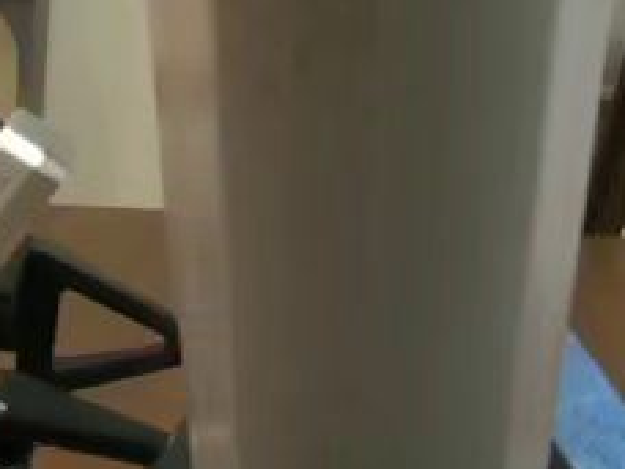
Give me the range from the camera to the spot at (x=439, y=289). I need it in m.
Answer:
0.062
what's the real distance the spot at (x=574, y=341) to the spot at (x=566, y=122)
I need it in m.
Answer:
0.738
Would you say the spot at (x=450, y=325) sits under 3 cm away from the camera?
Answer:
No.
